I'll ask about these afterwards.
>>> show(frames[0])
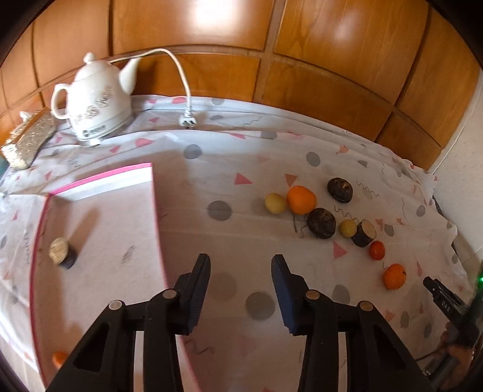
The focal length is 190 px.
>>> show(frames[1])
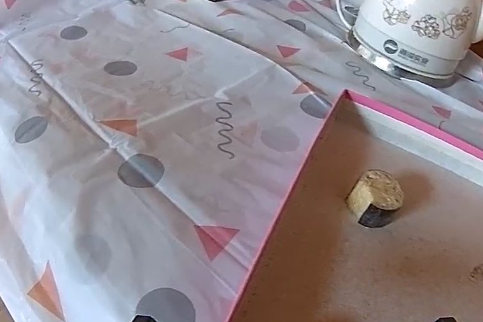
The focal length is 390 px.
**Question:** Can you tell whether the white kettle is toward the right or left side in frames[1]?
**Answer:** right

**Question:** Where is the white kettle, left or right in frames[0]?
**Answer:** left

